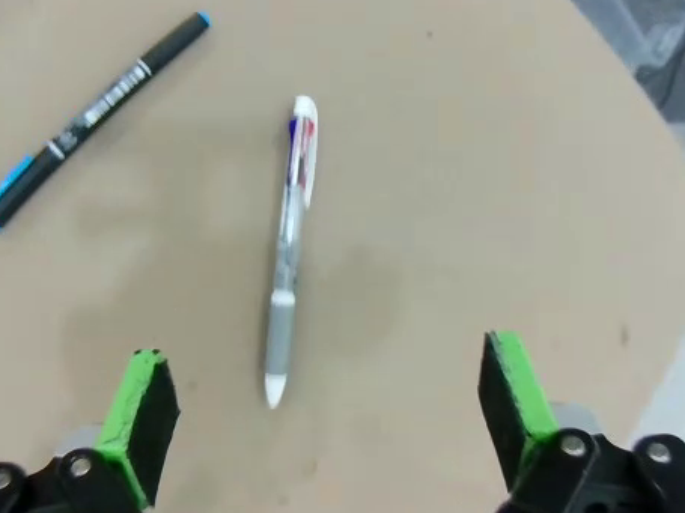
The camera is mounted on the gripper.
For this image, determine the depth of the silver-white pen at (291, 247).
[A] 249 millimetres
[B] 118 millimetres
[A]
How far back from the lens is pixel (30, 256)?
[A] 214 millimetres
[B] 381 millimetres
[A]
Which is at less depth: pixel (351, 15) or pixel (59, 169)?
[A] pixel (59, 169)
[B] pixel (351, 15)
[A]
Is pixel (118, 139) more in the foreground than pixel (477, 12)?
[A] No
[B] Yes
[B]
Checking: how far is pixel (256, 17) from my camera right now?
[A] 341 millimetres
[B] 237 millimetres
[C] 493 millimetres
[B]
